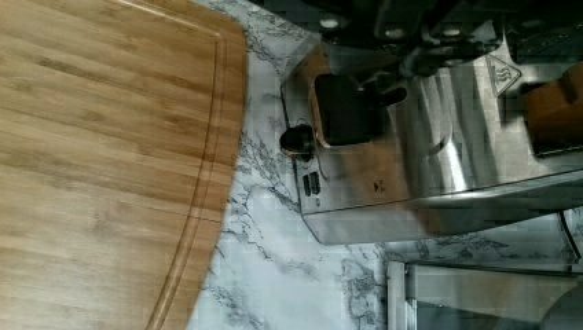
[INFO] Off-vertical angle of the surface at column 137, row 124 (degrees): 89°
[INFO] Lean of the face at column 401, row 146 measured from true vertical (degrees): 30°
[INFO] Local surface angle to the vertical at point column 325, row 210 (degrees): 3°
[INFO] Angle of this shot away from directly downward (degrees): 21°
